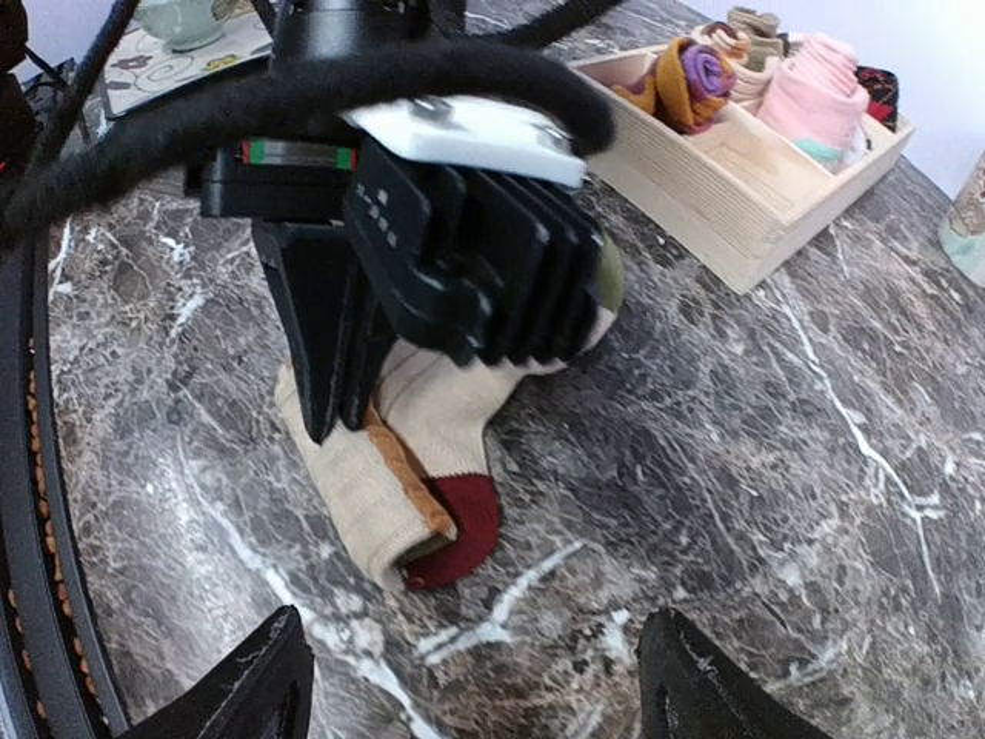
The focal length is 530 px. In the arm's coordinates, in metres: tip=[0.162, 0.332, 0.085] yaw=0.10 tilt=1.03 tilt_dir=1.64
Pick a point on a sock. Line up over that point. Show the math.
Sock: pixel (816, 100)
Spot straight below the gripper: (468, 654)
Offset right in the image ≈ 0.194 m
Offset up in the image ≈ 0.250 m
Image right, in the arm's axes = (cos(yaw), sin(yaw)) = (cos(0.10), sin(0.10)) = (0.995, 0.100)
Image up, in the arm's axes = (-sin(yaw), cos(yaw)) = (-0.100, 0.995)
Move = offset right · image right + offset up · image up = 0.194 · (0.995, 0.100) + 0.250 · (-0.100, 0.995) = (0.168, 0.268) m
New position = tip + move = (0.162, 0.332) + (0.168, 0.268) = (0.330, 0.600) m
Distance to move = √(0.168² + 0.268²) = 0.316 m
Lined up to begin with (within 0.02 m)? 0.316 ≥ 0.02, so no
